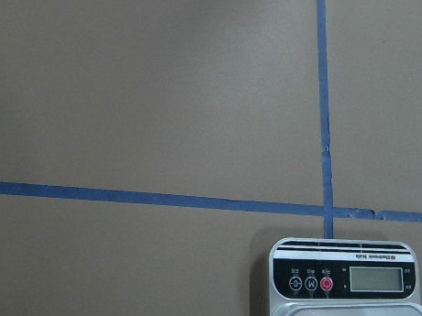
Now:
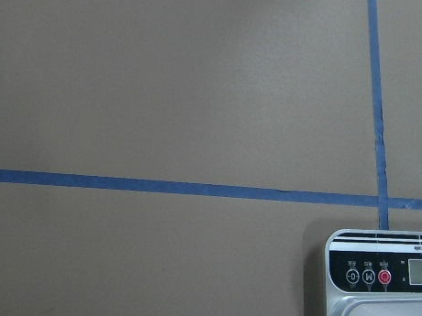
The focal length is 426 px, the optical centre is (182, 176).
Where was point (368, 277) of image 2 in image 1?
[310, 284]
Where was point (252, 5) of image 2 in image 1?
[205, 20]
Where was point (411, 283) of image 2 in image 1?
[352, 290]
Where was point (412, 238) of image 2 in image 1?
[353, 247]
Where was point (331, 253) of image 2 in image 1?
[275, 261]
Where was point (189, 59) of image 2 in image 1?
[142, 71]
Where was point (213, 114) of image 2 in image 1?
[164, 125]
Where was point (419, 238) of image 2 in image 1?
[360, 247]
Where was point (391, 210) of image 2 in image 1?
[336, 219]
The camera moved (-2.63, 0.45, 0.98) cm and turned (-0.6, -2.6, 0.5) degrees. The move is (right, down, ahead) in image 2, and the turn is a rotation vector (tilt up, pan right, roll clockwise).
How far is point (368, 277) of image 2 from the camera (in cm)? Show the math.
In image 1: (310, 284)
Lens distortion: small
Without the rotation = (310, 284) rotated by (0.6, 2.6, -0.5) degrees = (332, 280)
Shift in x = 332 - 368 = -36 px
Pixels from centre = 332 - 182 = 150 px
Depth = (focal length * move right - pixels from centre * move ahead) / shift = (426 * (-2.63) - 150 * 0.98) / (-36) = (-1120.38 - 147) / (-36) = -1267.38 / (-36) = 35.2 cm
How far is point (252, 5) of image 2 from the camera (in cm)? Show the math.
In image 1: (205, 20)
Lens distortion: small
Without the rotation = (205, 20) rotated by (0.6, 2.6, -0.5) degrees = (223, 14)
Shift in x = 223 - 252 = -29 px
Pixels from centre = 223 - 182 = 41 px
Depth = (focal length * move right - pixels from centre * move ahead) / shift = (426 * (-2.63) - 41 * 0.98) / (-29) = (-1120.38 - 40.18) / (-29) = -1160.56 / (-29) = 40.0 cm
